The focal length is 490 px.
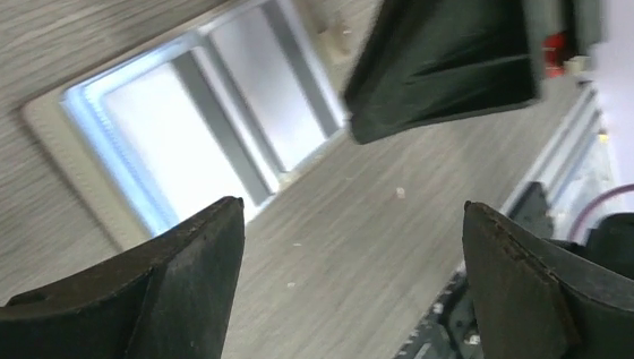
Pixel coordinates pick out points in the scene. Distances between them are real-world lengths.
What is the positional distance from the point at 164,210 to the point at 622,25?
1.837ft

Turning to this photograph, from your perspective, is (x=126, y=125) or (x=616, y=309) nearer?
(x=616, y=309)

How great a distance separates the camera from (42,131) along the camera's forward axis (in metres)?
0.202

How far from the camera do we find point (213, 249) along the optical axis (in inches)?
4.72

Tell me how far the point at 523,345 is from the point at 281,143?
0.654 ft

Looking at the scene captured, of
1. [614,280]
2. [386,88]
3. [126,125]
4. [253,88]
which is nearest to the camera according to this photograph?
[614,280]

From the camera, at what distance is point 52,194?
211mm

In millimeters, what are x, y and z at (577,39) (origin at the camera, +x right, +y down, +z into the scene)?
(94, -51, 166)

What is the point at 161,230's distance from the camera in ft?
0.756

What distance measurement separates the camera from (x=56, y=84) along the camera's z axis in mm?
210

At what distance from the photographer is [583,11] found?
0.515 ft

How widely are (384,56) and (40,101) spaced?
13.6cm

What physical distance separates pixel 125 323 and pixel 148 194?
155mm

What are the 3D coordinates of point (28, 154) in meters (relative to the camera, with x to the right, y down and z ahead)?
(-0.115, -0.010, 0.205)

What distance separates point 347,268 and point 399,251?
5.3 cm

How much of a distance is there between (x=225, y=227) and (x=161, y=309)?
42 mm

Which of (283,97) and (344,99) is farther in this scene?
(283,97)

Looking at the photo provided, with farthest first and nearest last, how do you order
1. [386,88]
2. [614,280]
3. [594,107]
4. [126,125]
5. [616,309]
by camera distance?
[594,107] → [126,125] → [386,88] → [614,280] → [616,309]

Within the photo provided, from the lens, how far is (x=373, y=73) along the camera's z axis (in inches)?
7.66

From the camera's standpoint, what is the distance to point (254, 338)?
27.7 centimetres

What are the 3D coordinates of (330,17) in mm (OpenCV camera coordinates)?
(9, -103, 306)

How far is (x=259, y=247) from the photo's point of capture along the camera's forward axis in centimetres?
27.8
